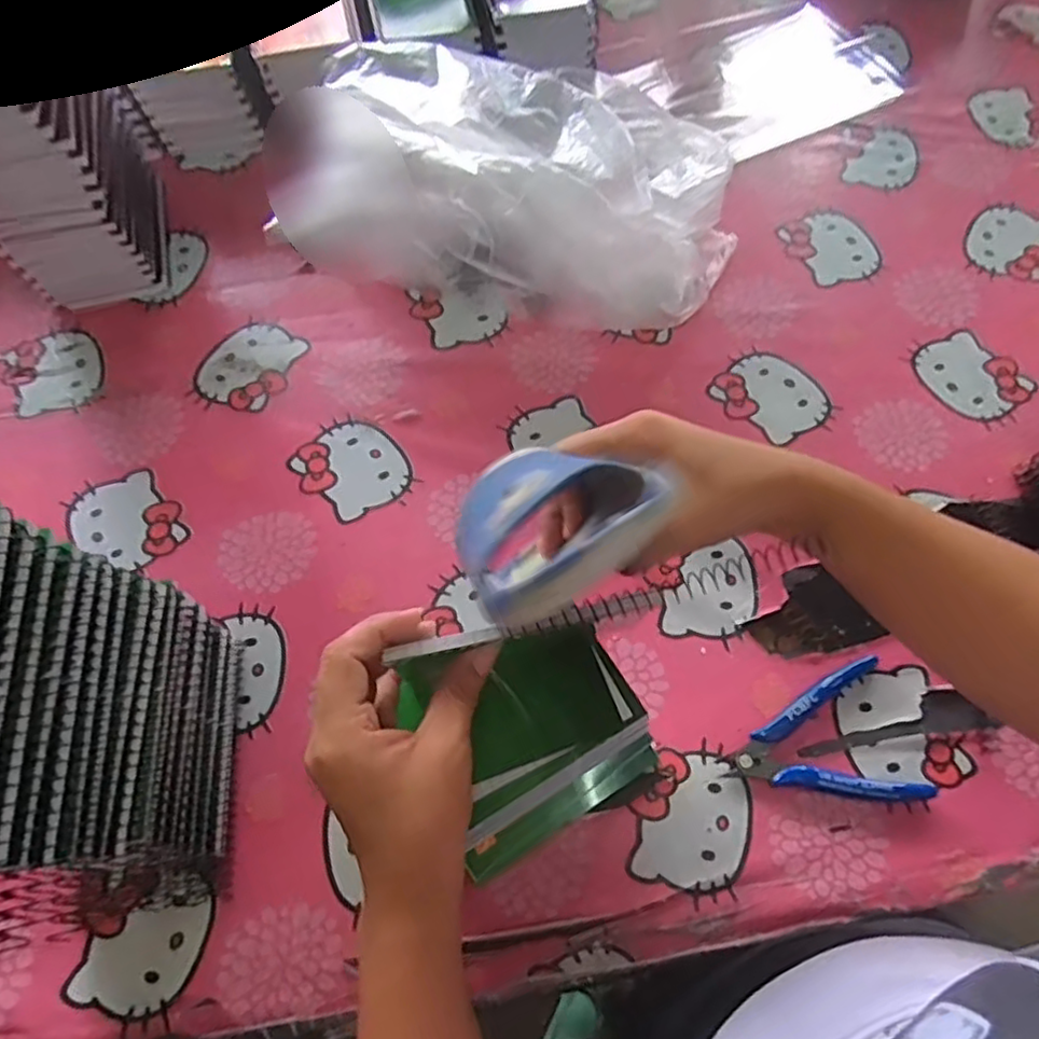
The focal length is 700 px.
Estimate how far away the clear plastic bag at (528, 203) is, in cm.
54.5
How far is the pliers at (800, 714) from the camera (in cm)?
42.5
